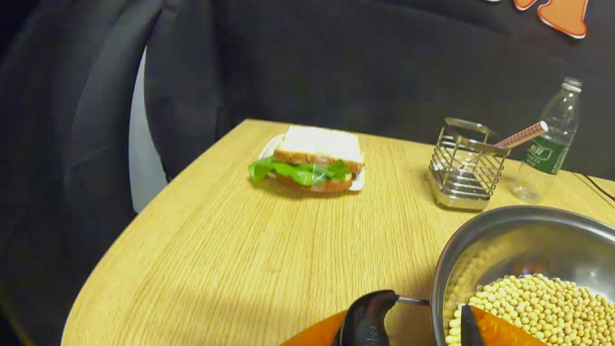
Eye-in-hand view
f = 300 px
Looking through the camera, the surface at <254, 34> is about fifty-eight centimetres away.
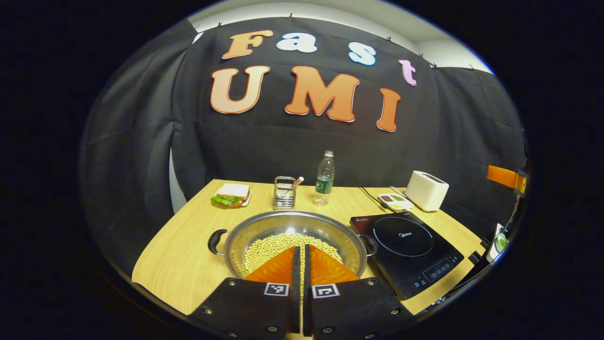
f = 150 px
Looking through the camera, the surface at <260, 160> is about seventy-eight centimetres away.
